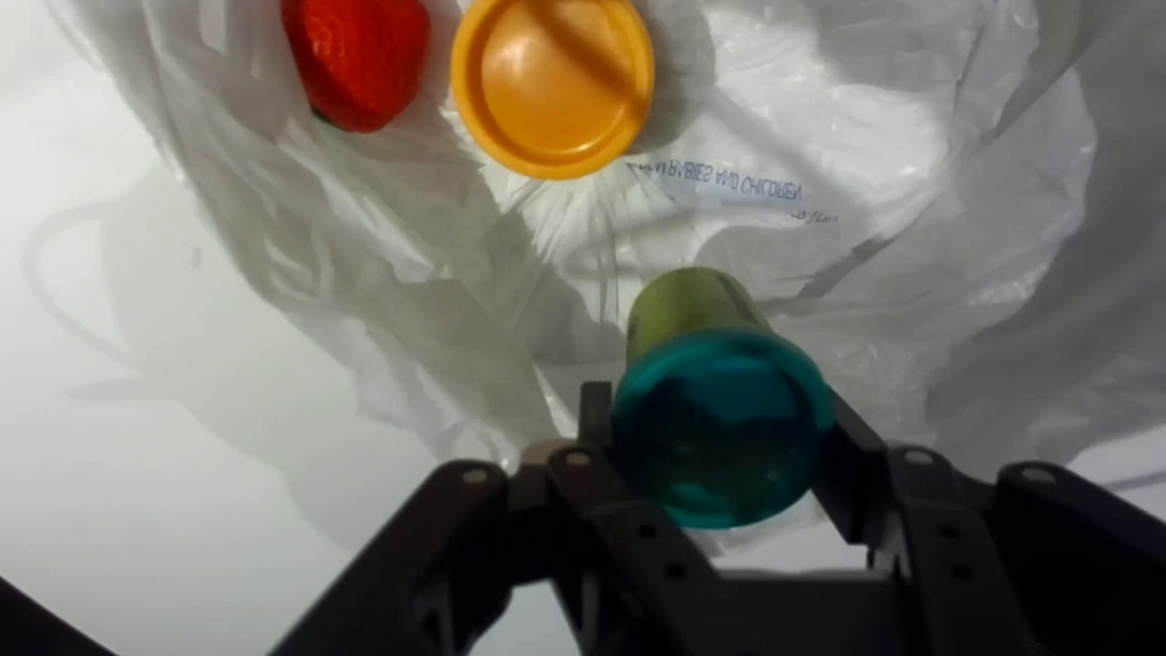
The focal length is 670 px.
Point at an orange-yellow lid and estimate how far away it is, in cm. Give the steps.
Position in the image: (552, 69)
Opposite edges: (453, 89), (652, 89)
Span in the image = 652 - 453 = 199 px
Real span ≈ 5.0 cm
Distance = focal length × real span / span in the image = 670 × 5.0 / 199 = 16.8 cm
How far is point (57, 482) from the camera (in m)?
0.38
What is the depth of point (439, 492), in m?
0.11
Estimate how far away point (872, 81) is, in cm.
20.1
